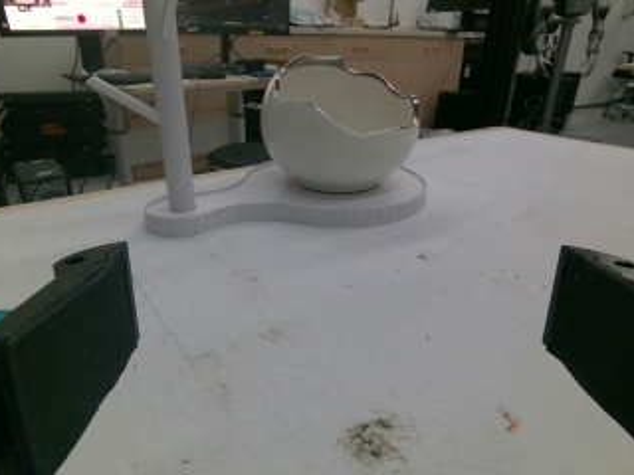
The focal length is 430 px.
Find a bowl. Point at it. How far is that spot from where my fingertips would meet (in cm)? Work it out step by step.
Where the fingertips would meet: at (334, 266), depth ≈ 11.4 cm
Bowl: at (321, 149), depth ≈ 32.8 cm
Ahead = object depth − fingertip depth = 32.8 − 11.4 = 21.4 cm
Right of the fingertips ≈ 0.9 cm
Down from the fingertips ≈ -7.5 cm
Distance = √(ahead² + right² + down²) = √(21.4² + 0.9² + (-7.5)²) = 22.7 cm
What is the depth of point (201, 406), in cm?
17.1
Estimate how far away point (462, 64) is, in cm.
349.4
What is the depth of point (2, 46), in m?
2.444
